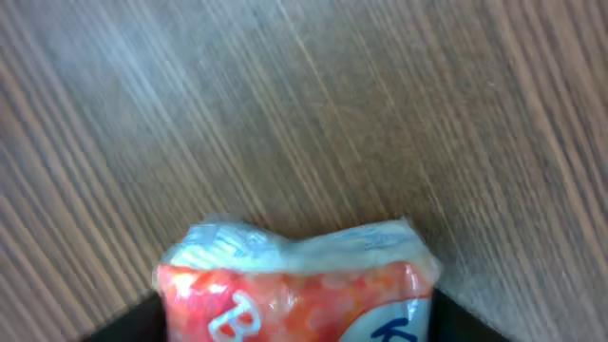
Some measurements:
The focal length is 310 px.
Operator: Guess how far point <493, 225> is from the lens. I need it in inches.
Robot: About 3.5 inches.
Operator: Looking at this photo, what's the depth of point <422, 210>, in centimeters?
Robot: About 9.1 centimeters.
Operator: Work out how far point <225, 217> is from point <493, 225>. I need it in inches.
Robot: About 3.2 inches.
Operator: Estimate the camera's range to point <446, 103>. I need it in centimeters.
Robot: About 8.4 centimeters.
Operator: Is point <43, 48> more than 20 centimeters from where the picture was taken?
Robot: Nope.
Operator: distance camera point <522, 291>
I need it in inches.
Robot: About 3.6 inches.
